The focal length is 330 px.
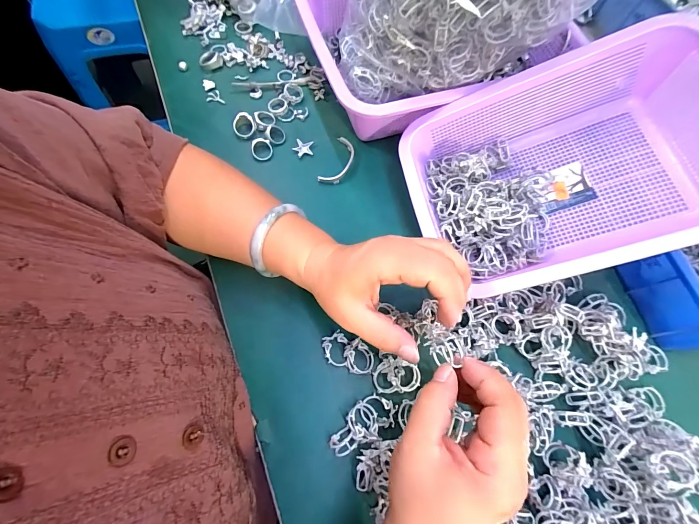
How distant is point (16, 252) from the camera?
6.19 inches

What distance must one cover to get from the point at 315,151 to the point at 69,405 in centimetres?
31.7

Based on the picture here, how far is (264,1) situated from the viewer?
420 mm

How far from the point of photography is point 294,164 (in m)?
0.380

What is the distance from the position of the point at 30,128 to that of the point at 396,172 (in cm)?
30.8

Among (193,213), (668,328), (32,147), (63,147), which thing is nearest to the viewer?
(32,147)

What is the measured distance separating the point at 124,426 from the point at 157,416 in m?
0.016

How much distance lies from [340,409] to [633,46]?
414mm

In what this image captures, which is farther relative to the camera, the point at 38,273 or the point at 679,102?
the point at 679,102

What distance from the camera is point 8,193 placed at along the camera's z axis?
0.162m

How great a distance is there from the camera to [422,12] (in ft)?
0.918

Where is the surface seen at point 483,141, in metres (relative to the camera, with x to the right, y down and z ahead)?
(0.146, -0.131, 0.361)

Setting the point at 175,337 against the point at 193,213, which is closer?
the point at 175,337

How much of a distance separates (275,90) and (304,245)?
248mm

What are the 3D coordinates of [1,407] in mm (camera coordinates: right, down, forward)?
(-148, 62, 141)

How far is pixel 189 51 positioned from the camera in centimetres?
41.4

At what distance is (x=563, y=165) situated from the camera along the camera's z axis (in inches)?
13.61

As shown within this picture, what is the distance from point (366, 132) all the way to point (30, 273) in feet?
1.001

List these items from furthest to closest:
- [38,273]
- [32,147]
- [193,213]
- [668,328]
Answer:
[668,328] → [193,213] → [32,147] → [38,273]

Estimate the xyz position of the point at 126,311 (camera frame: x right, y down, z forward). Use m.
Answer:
(-0.129, 0.028, 0.192)

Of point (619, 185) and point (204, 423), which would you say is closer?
point (204, 423)

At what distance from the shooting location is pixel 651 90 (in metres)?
0.317

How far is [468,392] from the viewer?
233 mm
